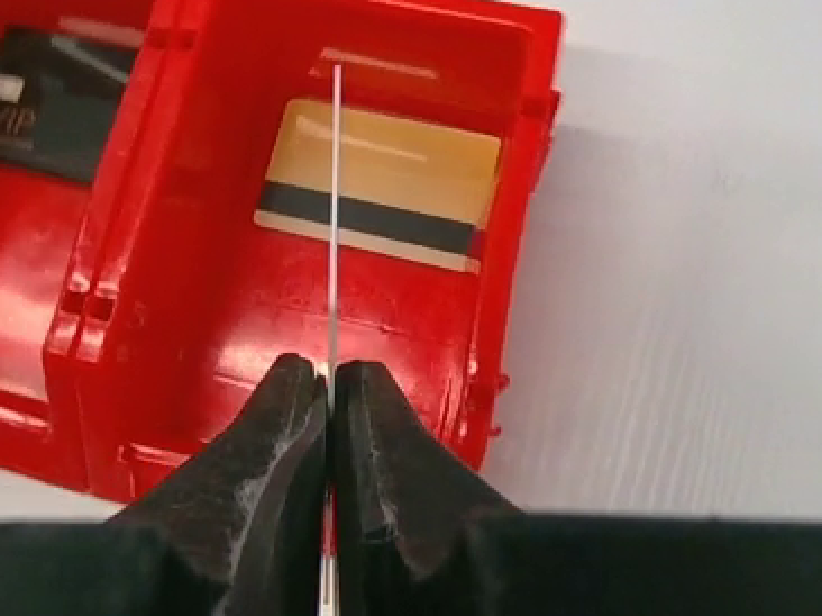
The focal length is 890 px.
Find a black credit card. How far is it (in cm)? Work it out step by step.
Position in the image: (48, 109)
Opposite edges: (28, 168), (72, 36)
Span in the image = sqrt((72 - 28)^2 + (168 - 36)^2) = 139 px
Physical span ≈ 5.6 cm
Depth = focal length * physical span / span in the image = 890 * 5.6 / 139 = 35.9 cm
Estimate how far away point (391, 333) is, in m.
0.33
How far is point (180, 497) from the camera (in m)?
0.08
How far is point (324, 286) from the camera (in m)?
0.33
